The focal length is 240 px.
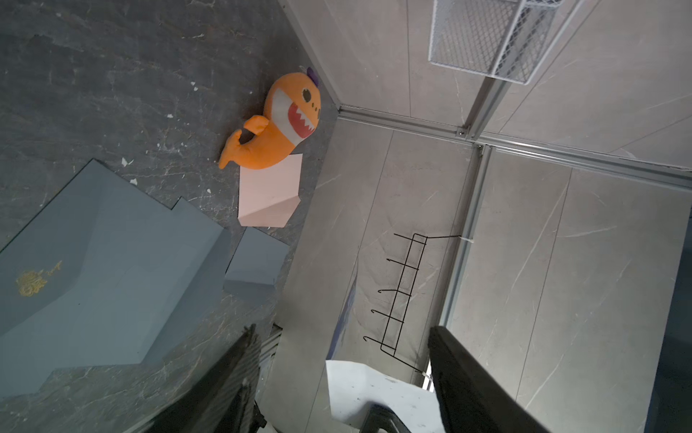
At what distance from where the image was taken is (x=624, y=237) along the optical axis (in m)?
0.613

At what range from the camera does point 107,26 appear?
23.9 cm

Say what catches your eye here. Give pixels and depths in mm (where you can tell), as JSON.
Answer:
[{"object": "orange shark plush", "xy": [277, 127], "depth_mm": 437}, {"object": "sheet", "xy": [367, 386]}, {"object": "pink paper", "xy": [267, 194], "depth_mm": 547}]

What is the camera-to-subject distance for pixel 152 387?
1.321ft

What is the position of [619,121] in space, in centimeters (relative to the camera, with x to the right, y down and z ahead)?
(56.8, -16.5, 50.0)

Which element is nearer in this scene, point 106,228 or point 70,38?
point 70,38

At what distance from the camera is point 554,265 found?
646 millimetres

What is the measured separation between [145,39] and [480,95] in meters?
0.615

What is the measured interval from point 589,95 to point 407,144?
431 millimetres

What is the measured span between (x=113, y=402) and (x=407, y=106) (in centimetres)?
83.6

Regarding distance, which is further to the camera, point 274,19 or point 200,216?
point 274,19

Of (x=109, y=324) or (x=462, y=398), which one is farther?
(x=109, y=324)

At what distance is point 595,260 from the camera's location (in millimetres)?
623

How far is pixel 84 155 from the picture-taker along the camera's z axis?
9.77 inches

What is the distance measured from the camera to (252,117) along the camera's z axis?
41.8 centimetres

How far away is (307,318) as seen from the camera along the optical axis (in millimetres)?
816

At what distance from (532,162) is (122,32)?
890mm

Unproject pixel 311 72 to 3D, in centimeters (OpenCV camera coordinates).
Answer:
(-6.4, -24.2, 46.5)
